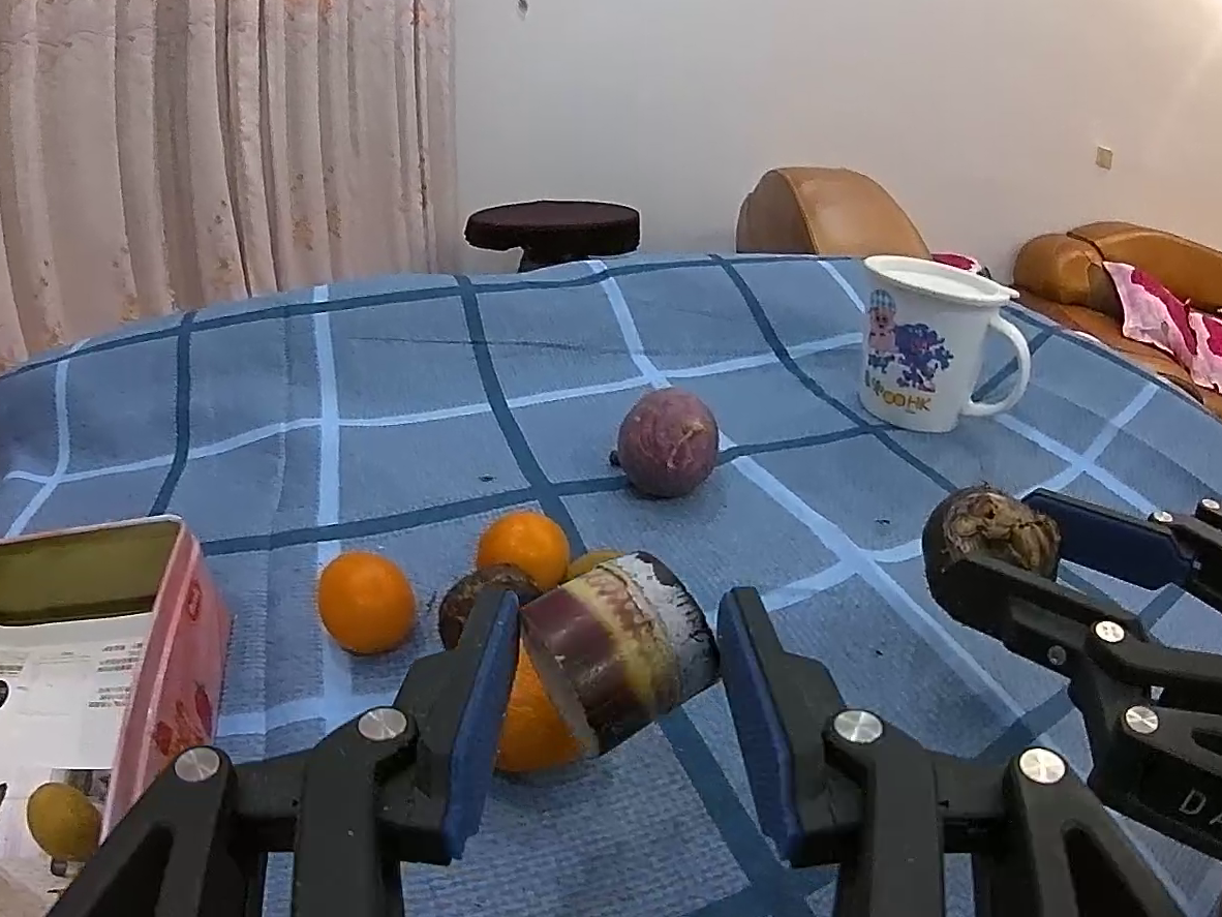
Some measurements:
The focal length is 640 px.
After a left-right flip of the image, is the purple passion fruit @ (665, 444) to the right or left of the white mug @ (933, 347)?
Right
In which direction, rightward or leftward from the camera, would a sideways sweep of the white mug @ (933, 347) bring it into contact with the purple passion fruit @ (665, 444)?
Leftward
